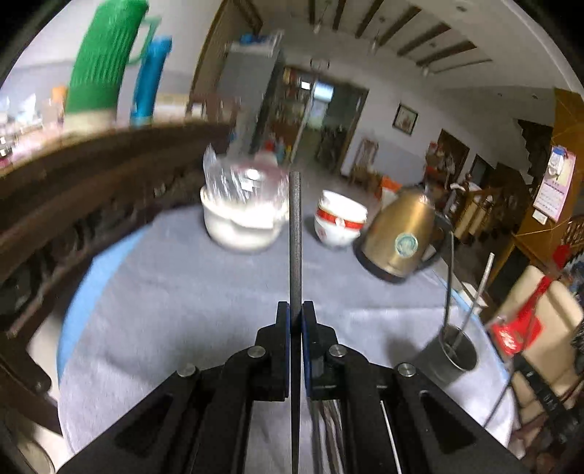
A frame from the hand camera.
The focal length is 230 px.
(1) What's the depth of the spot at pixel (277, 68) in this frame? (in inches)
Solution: 84.5 inches
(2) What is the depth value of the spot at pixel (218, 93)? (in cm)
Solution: 214.0 centimetres
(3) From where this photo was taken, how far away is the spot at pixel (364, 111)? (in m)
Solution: 3.641 metres
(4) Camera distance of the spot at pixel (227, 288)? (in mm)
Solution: 318 millimetres
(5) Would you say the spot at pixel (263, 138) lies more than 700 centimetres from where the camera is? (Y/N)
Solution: N
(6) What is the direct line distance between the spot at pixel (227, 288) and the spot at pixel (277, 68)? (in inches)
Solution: 117.5 inches
